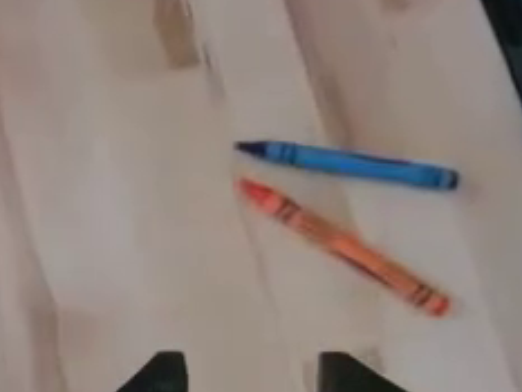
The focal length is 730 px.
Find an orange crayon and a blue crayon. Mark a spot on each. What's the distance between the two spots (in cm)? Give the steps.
Orange crayon: pixel (310, 225), depth ≈ 28.0 cm
Blue crayon: pixel (346, 164), depth ≈ 28.9 cm
Difference in the image plane ≈ 2.9 cm
Depth difference = 28.9 - 28.0 = 0.9 cm
Distance = √(difference in the image plane² + depth difference²) = √(2.9² + 0.9²) = 3.0 cm
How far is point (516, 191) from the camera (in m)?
0.305
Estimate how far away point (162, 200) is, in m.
0.277
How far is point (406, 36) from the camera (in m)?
0.318
